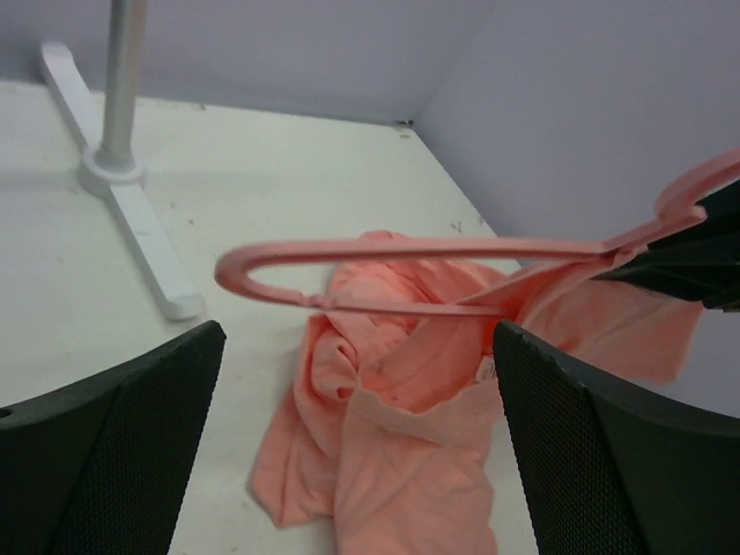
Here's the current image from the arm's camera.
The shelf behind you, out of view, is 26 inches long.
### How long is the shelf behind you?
26 inches.

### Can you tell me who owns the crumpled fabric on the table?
I can't tell who owns it.

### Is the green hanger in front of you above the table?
The hanger above the table is pink, not green.

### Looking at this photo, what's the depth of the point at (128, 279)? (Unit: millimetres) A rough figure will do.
Roughly 397 millimeters from the viewpoint.

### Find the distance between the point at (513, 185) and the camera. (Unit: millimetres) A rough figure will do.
833 millimeters.

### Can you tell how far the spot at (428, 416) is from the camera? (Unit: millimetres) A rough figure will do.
About 306 millimeters.

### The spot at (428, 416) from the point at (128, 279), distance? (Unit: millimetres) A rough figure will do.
Best guess: 286 millimeters.

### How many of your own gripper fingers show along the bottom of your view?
Two fingers.

